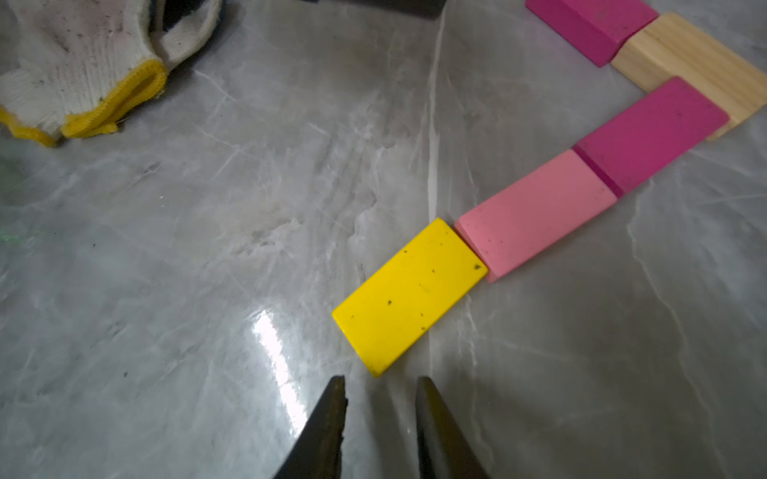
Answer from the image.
Q1. To center the soiled work glove at x=83, y=62 on the gripper's axis, what sideways and vertical motion is required?
A. left by 18.8 centimeters, then up by 10.5 centimeters B. right by 18.8 centimeters, then up by 10.5 centimeters C. left by 18.8 centimeters, then down by 10.5 centimeters D. right by 18.8 centimeters, then down by 10.5 centimeters
A1. A

Q2. What's the camera's distance to the soiled work glove at x=83, y=62?
A. 8.0 centimeters B. 16.8 centimeters C. 3.8 centimeters
A2. B

